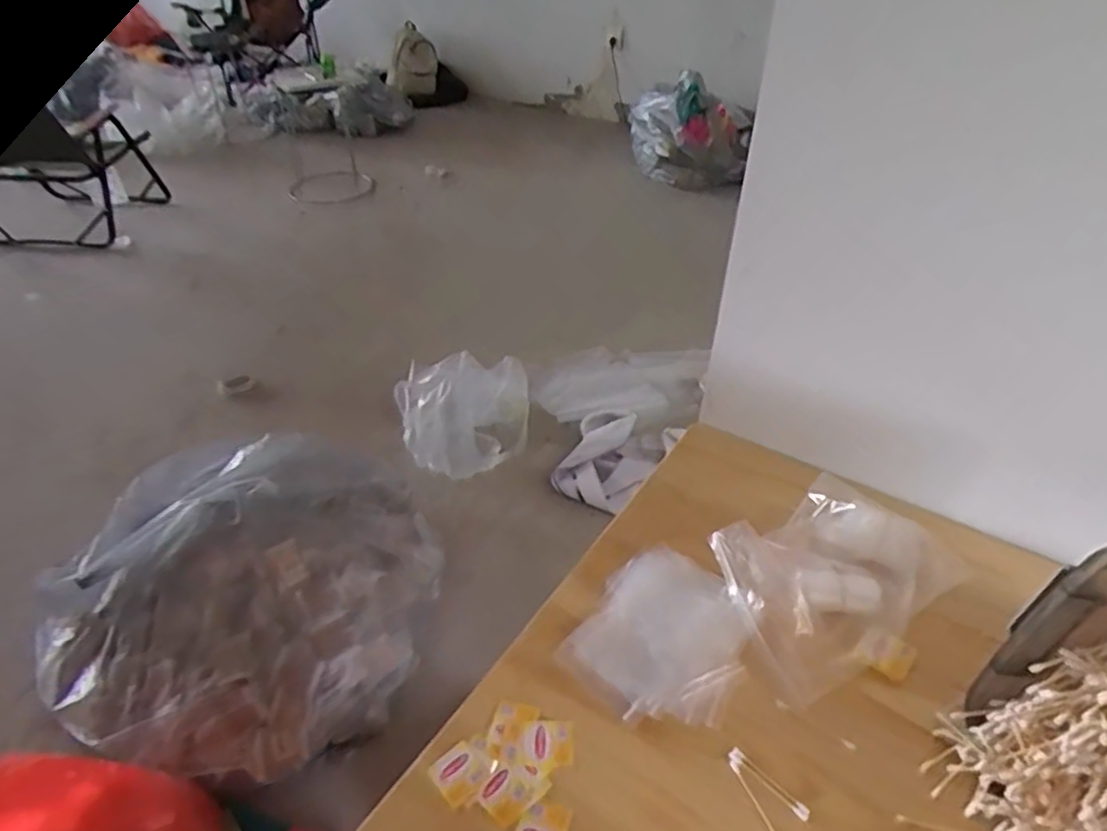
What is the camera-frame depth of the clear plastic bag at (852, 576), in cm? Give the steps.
Edge pixels: (758, 661), (950, 552)
Physical size parallel to the image plane ≈ 23.0 cm
Size in pixels = √((950 - 758)² + (661 - 552)²) = 221 px
Focal length ≈ 690 px
Distance from the camera = focal length × physical size / size in pixels = 690 × 23.0 / 221 = 71.8 cm
